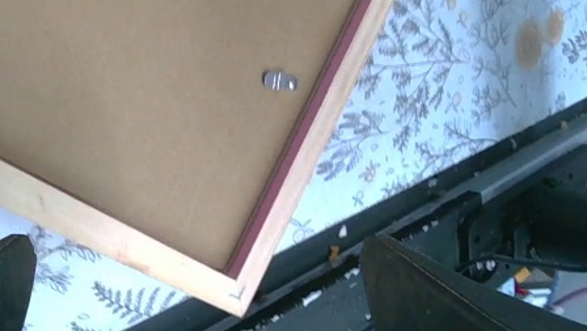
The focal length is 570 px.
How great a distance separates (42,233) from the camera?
22.0 centimetres

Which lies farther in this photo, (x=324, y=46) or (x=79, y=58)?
(x=324, y=46)

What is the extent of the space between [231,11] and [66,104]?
0.299 ft

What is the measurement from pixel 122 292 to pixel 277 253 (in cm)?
9.6

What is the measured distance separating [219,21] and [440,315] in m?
0.193

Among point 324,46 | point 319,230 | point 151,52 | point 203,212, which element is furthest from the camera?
point 319,230

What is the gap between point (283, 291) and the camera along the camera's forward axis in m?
0.324

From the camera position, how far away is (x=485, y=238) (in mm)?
442

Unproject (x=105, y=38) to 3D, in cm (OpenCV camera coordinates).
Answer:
(-7.8, -5.3, 22.6)

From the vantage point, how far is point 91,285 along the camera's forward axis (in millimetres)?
238

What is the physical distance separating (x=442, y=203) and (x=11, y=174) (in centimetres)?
30.8

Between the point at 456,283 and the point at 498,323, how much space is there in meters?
0.020

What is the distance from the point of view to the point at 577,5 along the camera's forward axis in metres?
0.504

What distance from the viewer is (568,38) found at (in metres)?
0.502

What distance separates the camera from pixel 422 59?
374 millimetres

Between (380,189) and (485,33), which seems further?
(485,33)

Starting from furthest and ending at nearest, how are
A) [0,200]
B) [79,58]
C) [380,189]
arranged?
[380,189], [79,58], [0,200]

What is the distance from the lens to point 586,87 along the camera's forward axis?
0.538 meters

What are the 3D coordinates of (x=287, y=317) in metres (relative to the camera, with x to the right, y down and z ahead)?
(-0.005, 0.087, 0.324)

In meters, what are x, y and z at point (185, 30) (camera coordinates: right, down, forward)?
(-0.049, -0.061, 0.250)

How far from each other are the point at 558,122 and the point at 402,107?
0.707ft

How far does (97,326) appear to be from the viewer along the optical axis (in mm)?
243

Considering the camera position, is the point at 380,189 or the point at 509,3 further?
the point at 509,3
